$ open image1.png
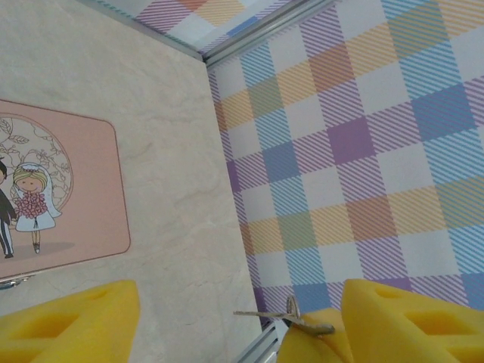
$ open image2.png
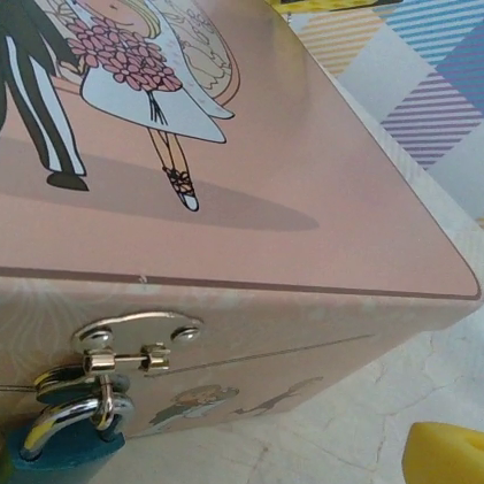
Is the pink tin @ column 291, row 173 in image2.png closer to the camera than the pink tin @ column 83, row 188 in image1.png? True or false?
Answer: true
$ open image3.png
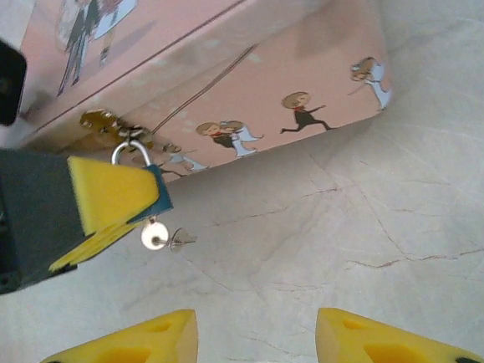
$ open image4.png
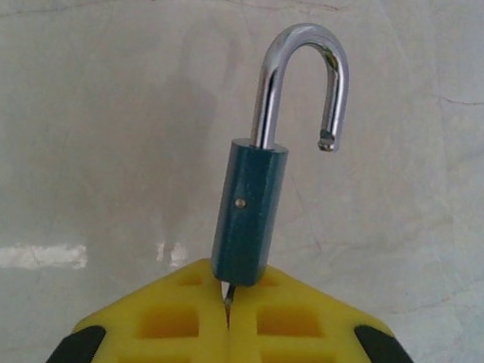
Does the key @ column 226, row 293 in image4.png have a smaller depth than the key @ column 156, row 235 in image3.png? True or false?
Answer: true
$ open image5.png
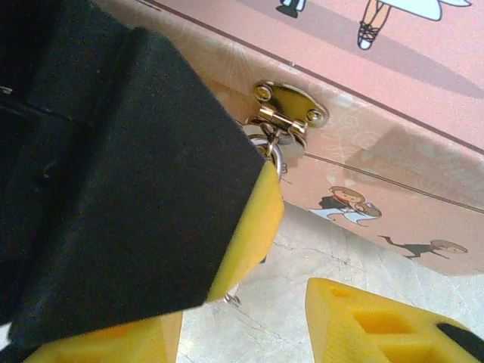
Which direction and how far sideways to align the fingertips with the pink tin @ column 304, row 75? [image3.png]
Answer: right by 20 millimetres
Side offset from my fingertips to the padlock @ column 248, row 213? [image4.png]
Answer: right by 3 millimetres
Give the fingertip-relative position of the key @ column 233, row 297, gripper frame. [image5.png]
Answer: left by 5 millimetres / down by 75 millimetres / forward by 68 millimetres
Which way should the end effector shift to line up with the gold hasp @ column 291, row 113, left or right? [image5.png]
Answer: right
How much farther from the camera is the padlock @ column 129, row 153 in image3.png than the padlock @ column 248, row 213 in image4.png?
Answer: 109 millimetres
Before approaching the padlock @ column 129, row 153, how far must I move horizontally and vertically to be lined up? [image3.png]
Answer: left by 67 millimetres / up by 17 millimetres
